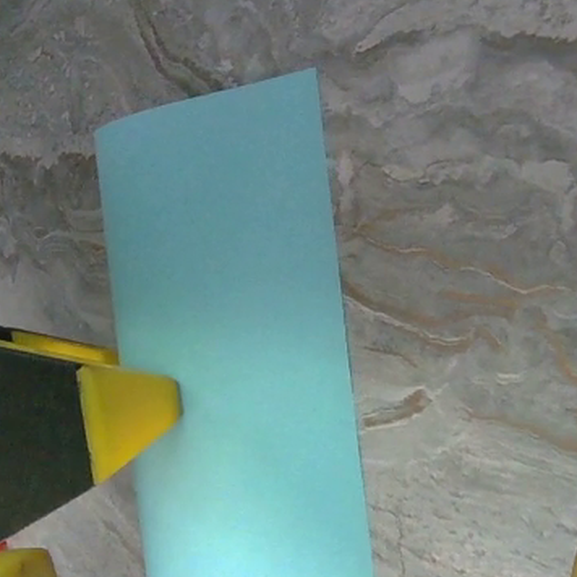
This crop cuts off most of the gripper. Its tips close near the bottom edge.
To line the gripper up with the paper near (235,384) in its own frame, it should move 3 centimeters to the left and 4 centimeters down.
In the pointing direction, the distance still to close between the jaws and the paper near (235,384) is 13 centimeters.
